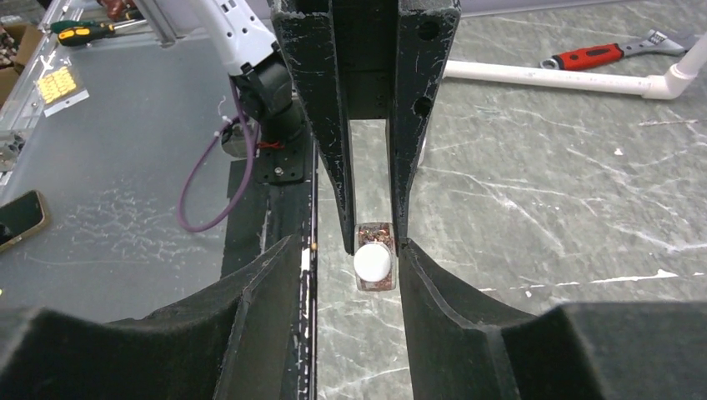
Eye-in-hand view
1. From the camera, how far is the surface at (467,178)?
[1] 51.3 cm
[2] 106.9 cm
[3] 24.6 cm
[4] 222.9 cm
1
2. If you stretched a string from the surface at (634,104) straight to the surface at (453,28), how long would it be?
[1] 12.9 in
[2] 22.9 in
2
